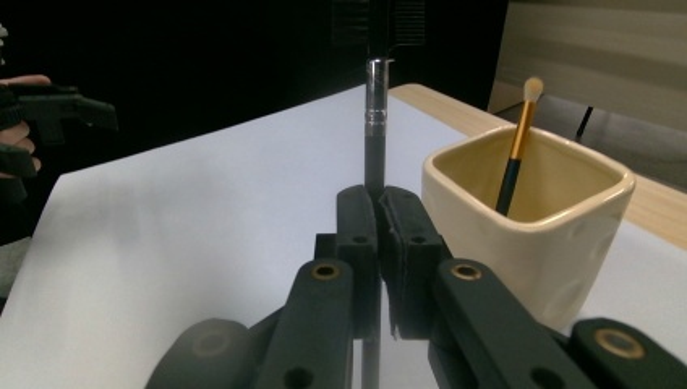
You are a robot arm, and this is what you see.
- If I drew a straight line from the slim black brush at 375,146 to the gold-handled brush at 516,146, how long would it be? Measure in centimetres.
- Roughly 13.6 centimetres.
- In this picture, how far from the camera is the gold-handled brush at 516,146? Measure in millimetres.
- Roughly 210 millimetres.
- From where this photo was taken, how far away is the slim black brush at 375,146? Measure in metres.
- Roughly 0.112 metres.
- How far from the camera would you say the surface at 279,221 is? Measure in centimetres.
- Roughly 34.9 centimetres.
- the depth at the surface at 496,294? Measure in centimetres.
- Roughly 6.3 centimetres.
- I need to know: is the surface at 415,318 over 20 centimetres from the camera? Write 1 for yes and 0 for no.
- 0
